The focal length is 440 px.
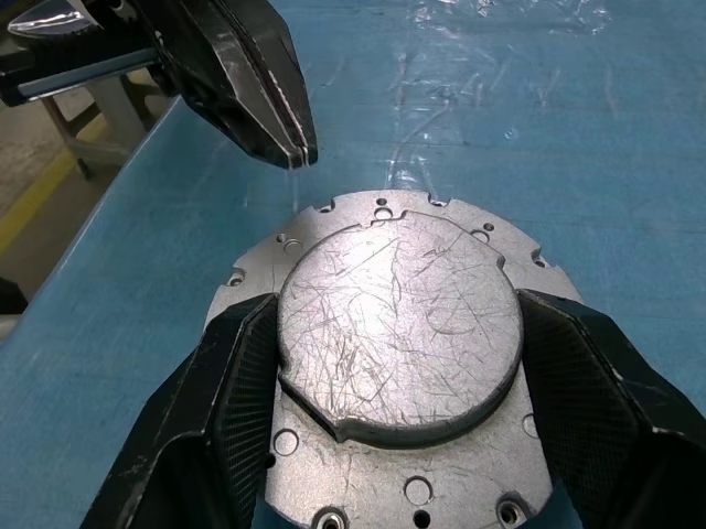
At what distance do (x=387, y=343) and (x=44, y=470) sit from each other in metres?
0.102

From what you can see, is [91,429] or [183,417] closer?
[183,417]

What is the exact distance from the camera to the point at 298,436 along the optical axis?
0.085 metres

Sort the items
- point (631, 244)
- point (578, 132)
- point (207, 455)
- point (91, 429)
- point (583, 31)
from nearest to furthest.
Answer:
point (207, 455) → point (91, 429) → point (631, 244) → point (578, 132) → point (583, 31)

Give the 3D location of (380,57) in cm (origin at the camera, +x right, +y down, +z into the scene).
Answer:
(1.9, -12.0, 24.9)

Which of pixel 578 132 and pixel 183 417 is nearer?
pixel 183 417

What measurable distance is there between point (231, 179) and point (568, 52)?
198mm

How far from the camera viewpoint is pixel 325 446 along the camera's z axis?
8.3cm

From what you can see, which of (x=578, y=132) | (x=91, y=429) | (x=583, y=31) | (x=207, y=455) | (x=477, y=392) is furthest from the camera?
(x=583, y=31)

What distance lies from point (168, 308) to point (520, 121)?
0.174 m

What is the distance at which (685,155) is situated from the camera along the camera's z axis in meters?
0.183

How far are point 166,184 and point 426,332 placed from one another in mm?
148

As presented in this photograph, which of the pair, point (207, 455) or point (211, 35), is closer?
point (207, 455)

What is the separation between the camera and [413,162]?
19.3cm

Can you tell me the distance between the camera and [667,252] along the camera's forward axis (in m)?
0.152

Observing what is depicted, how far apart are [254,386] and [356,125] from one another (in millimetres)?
164

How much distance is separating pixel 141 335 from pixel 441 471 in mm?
108

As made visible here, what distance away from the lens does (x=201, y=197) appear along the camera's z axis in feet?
0.609

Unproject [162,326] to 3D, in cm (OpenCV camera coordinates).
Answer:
(-6.1, 2.0, 14.6)

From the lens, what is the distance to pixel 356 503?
0.077 meters

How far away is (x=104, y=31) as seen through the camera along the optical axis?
13.2cm

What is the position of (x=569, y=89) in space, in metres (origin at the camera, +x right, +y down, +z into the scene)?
(0.112, -0.089, 0.218)

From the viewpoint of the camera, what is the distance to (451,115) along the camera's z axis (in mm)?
212
